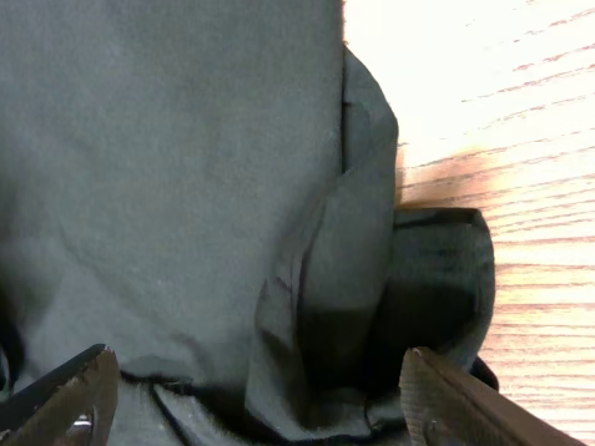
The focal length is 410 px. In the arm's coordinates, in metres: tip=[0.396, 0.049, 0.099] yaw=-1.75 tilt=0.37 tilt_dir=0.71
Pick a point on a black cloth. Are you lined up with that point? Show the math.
Black cloth: pixel (144, 140)
Going straight down, the gripper lands at: (317, 262)
Offset right in the picture ≈ -0.097 m
Offset up in the picture ≈ 0.053 m
Picture right, in the arm's axes = (cos(yaw), sin(yaw)) = (cos(-1.75), sin(-1.75)) = (-0.178, -0.984)
Picture up, in the arm's axes = (-sin(yaw), cos(yaw)) = (0.984, -0.178)
Move = offset right * picture right + offset up * picture up = -0.097 * (-0.178, -0.984) + 0.053 * (0.984, -0.178) = (0.069, 0.086) m
Target = tip + move = (0.396, 0.049) + (0.069, 0.086) = (0.465, 0.135) m
Length of the move = sqrt(0.069^2 + 0.086^2) = 0.110 m
Lined up (within 0.02 m)? 0.110 >= 0.02, so no
